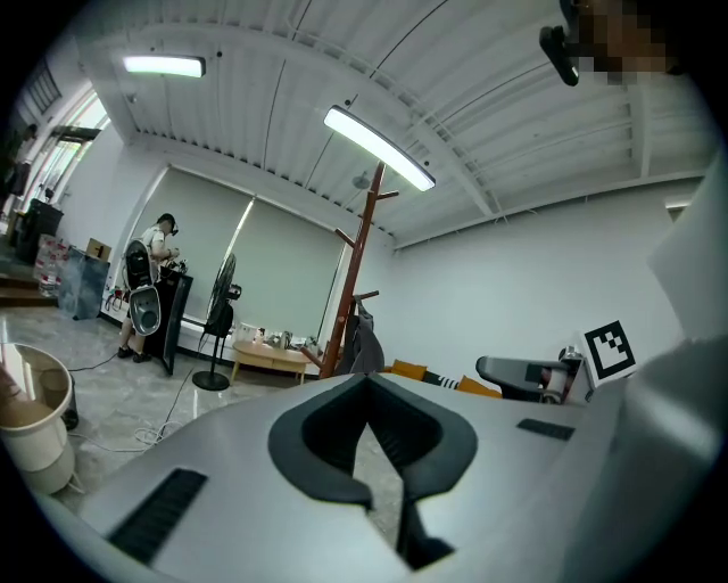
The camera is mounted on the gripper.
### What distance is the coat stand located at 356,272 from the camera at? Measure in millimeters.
526 millimeters

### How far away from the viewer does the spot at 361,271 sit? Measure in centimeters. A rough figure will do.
306 centimeters

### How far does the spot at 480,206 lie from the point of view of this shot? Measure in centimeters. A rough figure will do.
168 centimeters

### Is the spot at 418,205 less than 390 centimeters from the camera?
Yep

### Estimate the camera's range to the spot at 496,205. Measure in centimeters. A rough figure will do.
167 centimeters

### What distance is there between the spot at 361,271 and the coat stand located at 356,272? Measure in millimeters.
2549 millimeters

